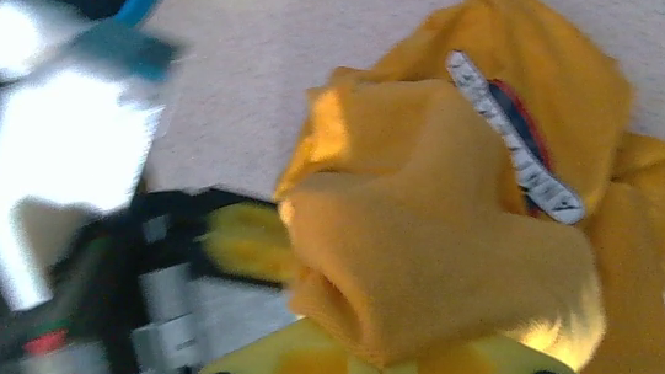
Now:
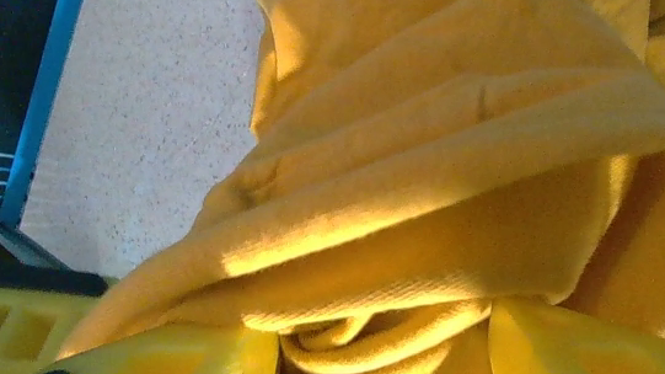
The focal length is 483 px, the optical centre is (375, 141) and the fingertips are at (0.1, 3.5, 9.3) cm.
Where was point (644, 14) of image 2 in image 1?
[609, 170]
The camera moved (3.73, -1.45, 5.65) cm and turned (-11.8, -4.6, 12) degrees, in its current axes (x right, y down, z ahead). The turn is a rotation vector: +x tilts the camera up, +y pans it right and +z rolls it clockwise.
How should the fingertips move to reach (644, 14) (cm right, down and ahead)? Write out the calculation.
In image 1: (609, 170)
Lens distortion: small, but the point shifts too little to triangulate reliably
Depth ~ 20.2 cm
Right of the camera ~ 11.4 cm
Down from the camera ~ -5.4 cm
Offset = (right, down, depth) - fingertips = (11.4, -5.4, 20.2) - (0.1, 3.5, 9.3) = (11.3, -8.9, 10.9) cm
Between the fingers? no
